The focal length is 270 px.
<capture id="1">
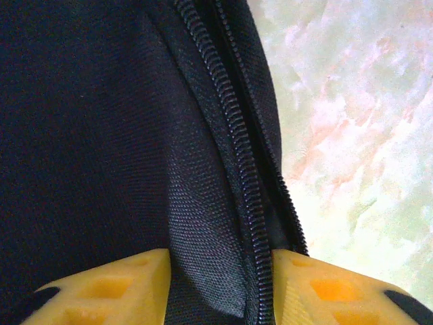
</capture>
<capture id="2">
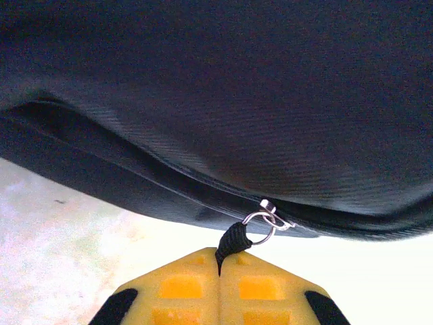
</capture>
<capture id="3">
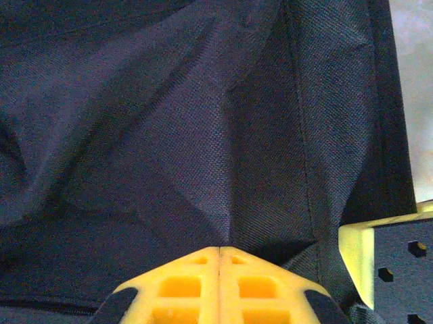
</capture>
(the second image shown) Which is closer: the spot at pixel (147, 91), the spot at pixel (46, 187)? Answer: the spot at pixel (147, 91)
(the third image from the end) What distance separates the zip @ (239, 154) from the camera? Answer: 7.5 cm
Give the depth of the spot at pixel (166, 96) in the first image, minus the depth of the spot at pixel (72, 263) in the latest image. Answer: -8.9 cm
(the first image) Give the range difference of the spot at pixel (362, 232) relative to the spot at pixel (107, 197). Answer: 7.3 cm
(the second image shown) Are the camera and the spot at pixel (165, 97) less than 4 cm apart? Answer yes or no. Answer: no
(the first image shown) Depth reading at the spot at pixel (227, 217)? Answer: 8.0 cm
